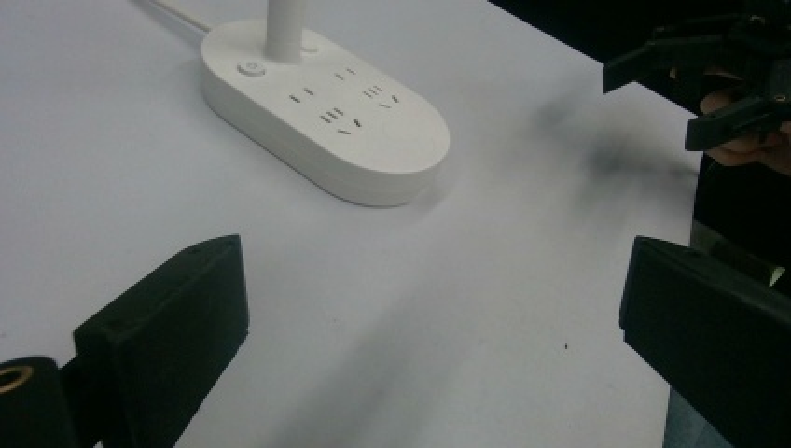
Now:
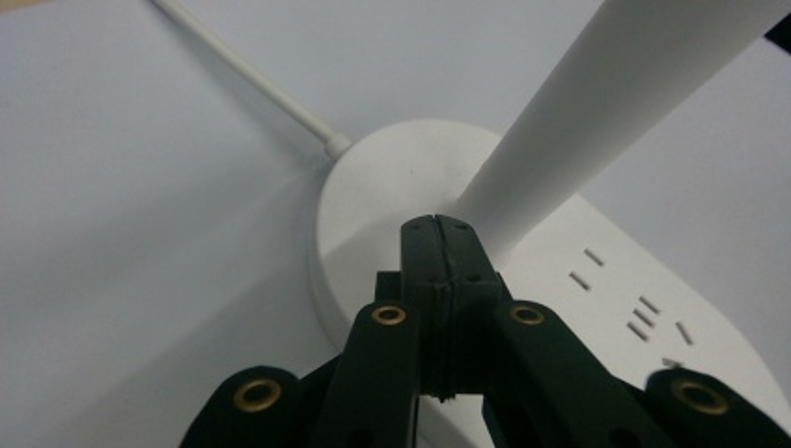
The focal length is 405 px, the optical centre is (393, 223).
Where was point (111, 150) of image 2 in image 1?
[83, 34]
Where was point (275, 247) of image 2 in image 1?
[178, 77]
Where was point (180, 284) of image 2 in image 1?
[124, 85]
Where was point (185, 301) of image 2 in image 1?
[127, 91]
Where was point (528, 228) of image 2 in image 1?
[290, 28]
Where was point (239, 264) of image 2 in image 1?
[158, 81]
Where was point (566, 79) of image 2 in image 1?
out of view
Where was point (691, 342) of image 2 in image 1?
[397, 101]
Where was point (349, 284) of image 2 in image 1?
[210, 62]
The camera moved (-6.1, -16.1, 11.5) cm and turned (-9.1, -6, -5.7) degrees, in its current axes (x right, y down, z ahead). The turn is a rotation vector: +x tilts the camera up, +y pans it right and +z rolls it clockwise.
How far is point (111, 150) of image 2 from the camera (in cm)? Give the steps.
In image 1: (83, 34)
Lens distortion: small
Without the rotation = (83, 34) rotated by (9.1, 6, 5.7) degrees = (143, -63)
Disparity in y = -63 - 150 = -213 px
Pixels from centre = -63 - 223 = -286 px
Depth = (focal length * move down - pixels from centre * move ahead) / disparity = (405 * (-16.1) - (-286) * 11.5) / (-213) = (-6520.5 - (-3289)) / (-213) = -3231.5 / (-213) = 15.2 cm
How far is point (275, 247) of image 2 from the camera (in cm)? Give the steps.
In image 1: (178, 77)
Lens distortion: small
Without the rotation = (178, 77) rotated by (9.1, 6, 5.7) degrees = (235, -11)
Disparity in y = -11 - 247 = -258 px
Pixels from centre = -11 - 223 = -234 px
Depth = (focal length * move down - pixels from centre * move ahead) / disparity = (405 * (-16.1) - (-234) * 11.5) / (-258) = (-6520.5 - (-2691)) / (-258) = -3829.5 / (-258) = 14.8 cm
